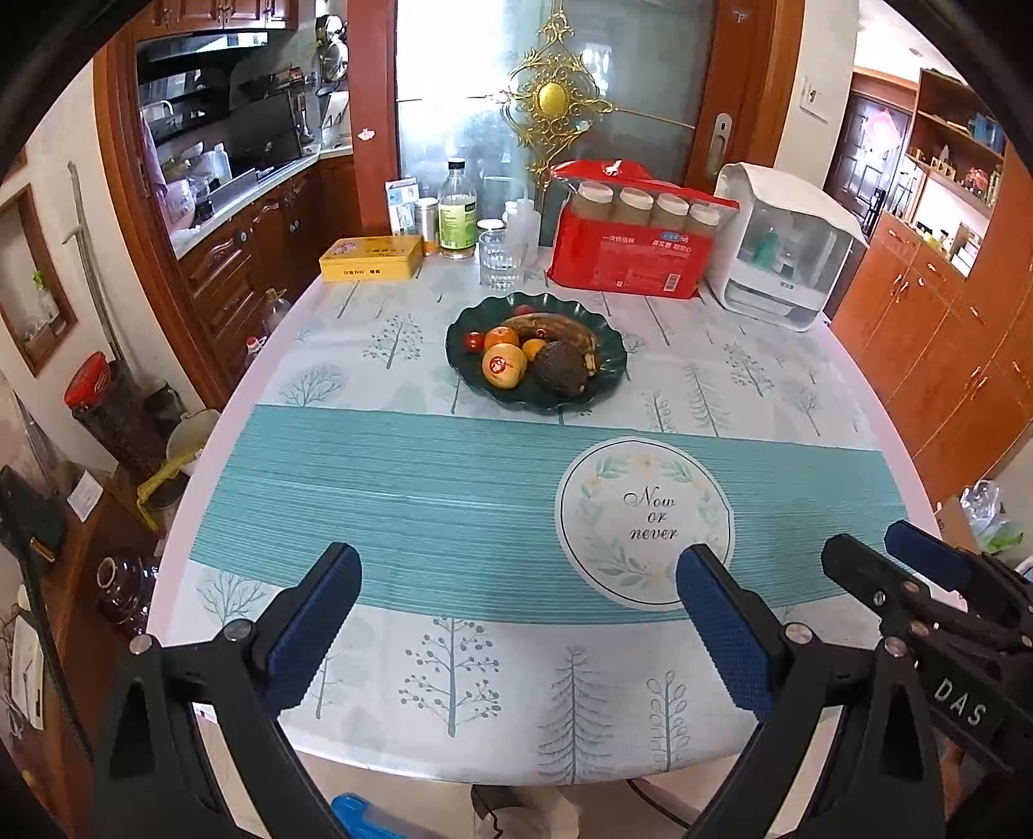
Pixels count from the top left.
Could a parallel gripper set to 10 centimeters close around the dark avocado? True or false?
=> True
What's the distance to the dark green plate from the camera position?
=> Close to 56.8 centimeters.
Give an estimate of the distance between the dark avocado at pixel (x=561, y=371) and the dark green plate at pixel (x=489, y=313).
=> About 18.5 centimeters apart.
